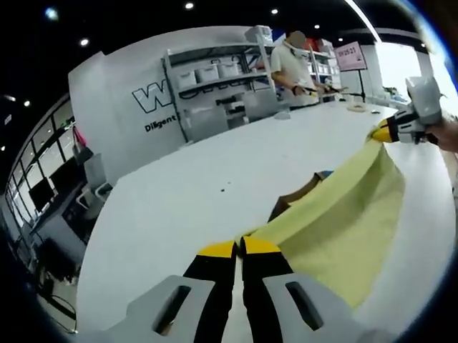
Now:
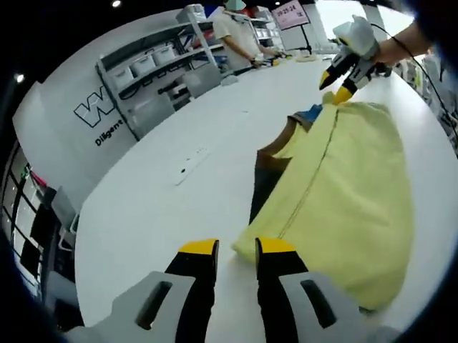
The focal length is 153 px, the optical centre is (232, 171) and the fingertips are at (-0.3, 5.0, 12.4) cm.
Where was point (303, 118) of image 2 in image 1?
[324, 178]
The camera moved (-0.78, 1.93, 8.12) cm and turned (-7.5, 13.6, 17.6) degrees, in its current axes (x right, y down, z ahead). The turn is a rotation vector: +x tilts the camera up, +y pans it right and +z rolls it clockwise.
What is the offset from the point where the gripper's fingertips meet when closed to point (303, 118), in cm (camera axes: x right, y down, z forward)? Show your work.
Match in image 1: (324, 178)
Lens distortion: too large to triangulate
Estimated depth ~ 24.8 cm
Right of the camera ~ 13.1 cm
Down from the camera ~ -9.7 cm
Offset = (right, down, depth) - fingertips = (13.1, -9.7, 24.8) - (-0.3, 5.0, 12.4) = (13.4, -14.7, 12.4) cm
Between the fingers? no
